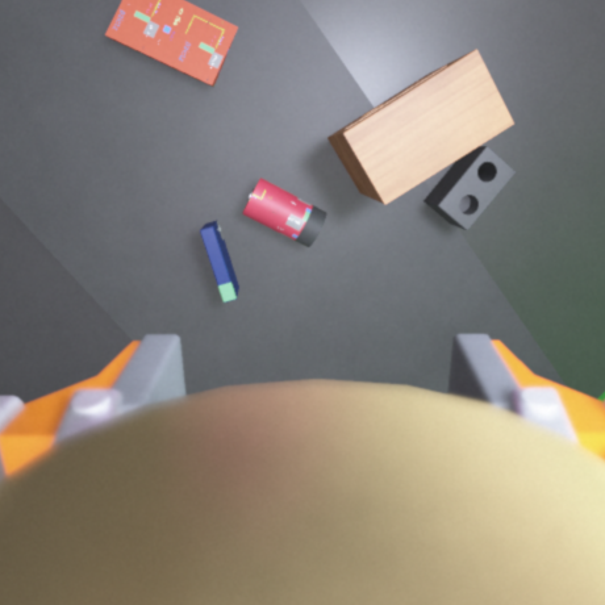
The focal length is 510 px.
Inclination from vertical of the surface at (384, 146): 90 degrees
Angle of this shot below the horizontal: 73 degrees
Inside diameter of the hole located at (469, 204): 1.6 centimetres
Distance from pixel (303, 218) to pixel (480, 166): 16.0 centimetres
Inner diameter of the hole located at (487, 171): 1.6 centimetres
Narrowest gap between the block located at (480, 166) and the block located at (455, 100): 1.5 centimetres
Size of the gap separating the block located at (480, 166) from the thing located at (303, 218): 8.7 centimetres
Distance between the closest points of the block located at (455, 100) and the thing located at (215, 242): 11.4 centimetres
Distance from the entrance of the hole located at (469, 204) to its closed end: 1.8 centimetres
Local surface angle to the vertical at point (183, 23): 74 degrees
